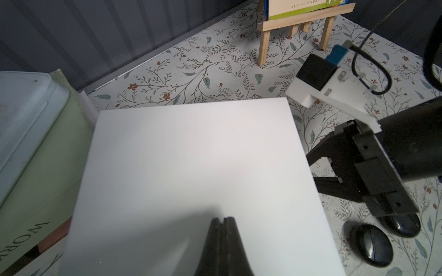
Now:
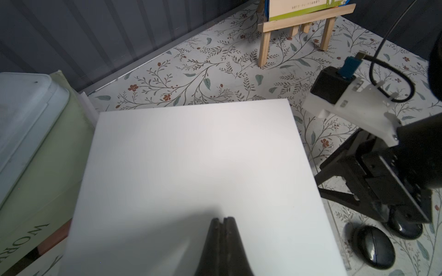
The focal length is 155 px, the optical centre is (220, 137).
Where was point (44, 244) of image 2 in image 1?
[44, 242]
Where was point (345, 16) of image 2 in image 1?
[344, 15]
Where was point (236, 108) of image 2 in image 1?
[235, 106]
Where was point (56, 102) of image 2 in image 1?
[55, 101]
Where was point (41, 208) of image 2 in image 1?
[41, 206]
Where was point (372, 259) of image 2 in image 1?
[370, 257]
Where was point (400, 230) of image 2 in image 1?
[399, 228]
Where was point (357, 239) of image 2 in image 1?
[355, 237]
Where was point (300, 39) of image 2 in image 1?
[299, 39]
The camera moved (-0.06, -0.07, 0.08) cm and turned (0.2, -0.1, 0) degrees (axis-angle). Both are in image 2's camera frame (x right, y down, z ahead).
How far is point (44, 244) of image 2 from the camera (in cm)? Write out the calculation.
Same point in image 1: (44, 242)
Lens distortion: small, but non-square pixels can throw off triangulation
Depth by eye ≈ 16.9 cm
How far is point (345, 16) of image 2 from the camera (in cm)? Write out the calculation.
Same point in image 1: (344, 15)
Lens distortion: small, but non-square pixels can throw off triangulation
Depth by eye ≈ 51.1 cm
